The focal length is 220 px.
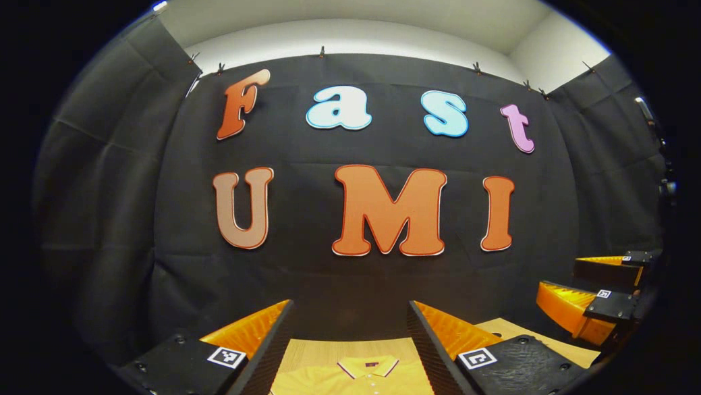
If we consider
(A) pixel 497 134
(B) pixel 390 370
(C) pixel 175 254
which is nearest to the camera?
(B) pixel 390 370

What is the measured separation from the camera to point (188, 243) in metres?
0.657

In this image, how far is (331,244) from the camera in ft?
2.230

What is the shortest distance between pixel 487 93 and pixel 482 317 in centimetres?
119.0

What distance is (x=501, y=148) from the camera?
0.750 metres

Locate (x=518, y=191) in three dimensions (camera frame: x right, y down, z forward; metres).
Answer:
(0.717, -0.045, 0.719)

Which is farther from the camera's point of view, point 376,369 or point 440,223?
point 440,223

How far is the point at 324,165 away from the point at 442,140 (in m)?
0.455

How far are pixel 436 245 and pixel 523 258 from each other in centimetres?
48.2

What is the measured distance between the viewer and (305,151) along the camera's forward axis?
2.364ft

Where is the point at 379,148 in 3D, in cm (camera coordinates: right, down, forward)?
(10.1, -19.4, 73.2)

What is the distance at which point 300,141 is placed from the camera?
725 millimetres

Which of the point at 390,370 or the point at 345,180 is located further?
the point at 345,180

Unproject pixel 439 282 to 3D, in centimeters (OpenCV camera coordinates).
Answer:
(32.2, 34.3, 67.3)

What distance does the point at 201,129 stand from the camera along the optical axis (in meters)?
0.738

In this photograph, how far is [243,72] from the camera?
2.555 ft

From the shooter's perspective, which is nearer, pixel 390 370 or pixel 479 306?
pixel 390 370

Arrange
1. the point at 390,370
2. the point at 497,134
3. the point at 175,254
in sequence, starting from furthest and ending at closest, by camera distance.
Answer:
the point at 497,134 > the point at 175,254 > the point at 390,370

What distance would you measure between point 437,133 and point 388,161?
0.249 m

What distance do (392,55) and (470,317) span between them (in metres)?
1.362

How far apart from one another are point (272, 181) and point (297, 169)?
95mm

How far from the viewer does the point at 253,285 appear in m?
0.649

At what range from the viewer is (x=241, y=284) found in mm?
647
